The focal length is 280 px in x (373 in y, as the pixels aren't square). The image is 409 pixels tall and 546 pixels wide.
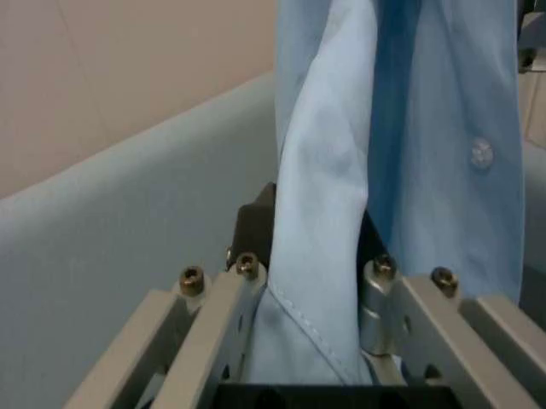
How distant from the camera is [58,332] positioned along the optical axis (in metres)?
0.513

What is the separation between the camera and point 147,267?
0.580 m

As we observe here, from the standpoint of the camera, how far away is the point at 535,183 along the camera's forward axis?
464 millimetres

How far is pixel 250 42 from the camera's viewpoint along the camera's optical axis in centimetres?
70.3

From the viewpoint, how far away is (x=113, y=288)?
554 millimetres

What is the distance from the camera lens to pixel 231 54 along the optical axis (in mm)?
682

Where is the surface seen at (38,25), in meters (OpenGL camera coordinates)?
(-0.396, 0.231, -0.469)

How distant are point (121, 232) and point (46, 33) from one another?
11.34 inches

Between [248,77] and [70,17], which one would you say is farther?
[248,77]

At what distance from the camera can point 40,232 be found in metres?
0.485

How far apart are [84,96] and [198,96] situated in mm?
229

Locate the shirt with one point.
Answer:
[333, 170]

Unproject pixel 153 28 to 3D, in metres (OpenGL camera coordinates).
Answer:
(-0.245, 0.278, -0.572)

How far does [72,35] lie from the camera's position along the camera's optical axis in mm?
499

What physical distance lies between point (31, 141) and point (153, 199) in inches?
8.63

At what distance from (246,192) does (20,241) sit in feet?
1.404
